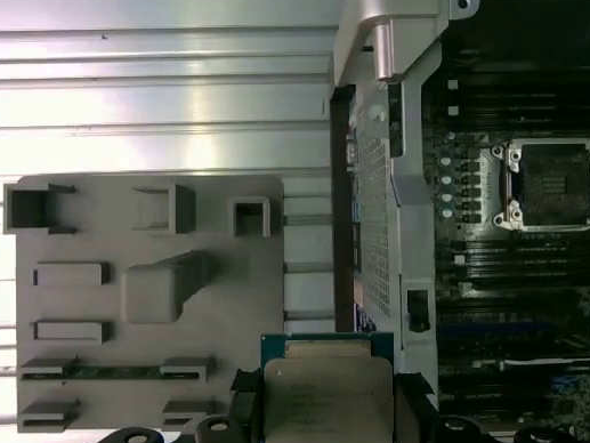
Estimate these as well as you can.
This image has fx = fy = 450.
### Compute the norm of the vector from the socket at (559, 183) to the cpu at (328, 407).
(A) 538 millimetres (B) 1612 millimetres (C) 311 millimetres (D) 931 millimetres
C

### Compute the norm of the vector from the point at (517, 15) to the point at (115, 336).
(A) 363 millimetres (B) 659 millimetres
A

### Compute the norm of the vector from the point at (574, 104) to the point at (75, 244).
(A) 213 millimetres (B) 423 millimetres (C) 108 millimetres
B

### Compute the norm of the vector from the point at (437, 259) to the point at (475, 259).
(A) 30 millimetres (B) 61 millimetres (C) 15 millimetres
A

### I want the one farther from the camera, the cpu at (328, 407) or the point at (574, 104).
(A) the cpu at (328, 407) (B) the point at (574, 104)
B

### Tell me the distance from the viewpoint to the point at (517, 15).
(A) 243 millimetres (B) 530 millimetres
A

